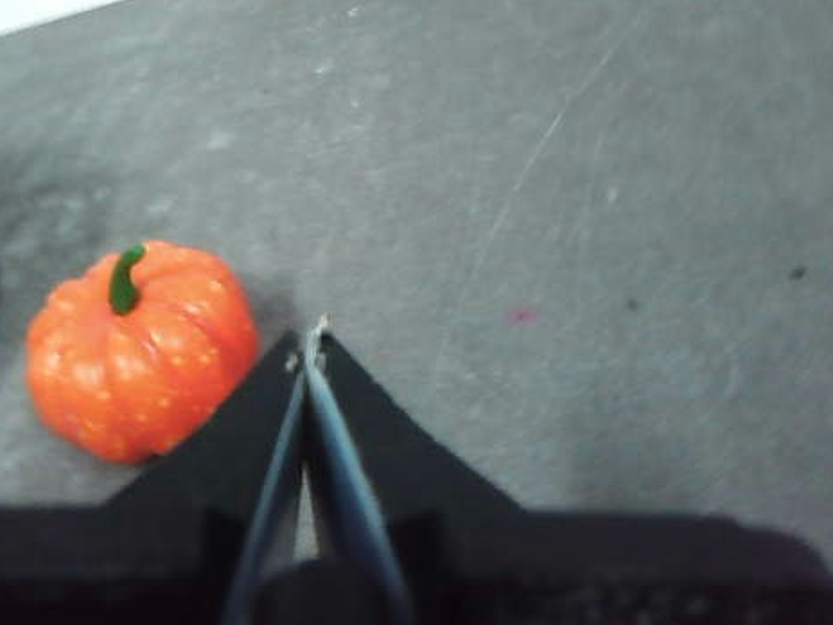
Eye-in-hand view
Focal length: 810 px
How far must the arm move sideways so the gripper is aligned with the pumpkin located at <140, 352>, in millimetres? It's 54 millimetres to the left.
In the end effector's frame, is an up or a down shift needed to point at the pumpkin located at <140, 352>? Shift down.
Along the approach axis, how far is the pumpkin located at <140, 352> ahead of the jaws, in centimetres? That'd be 11 centimetres.
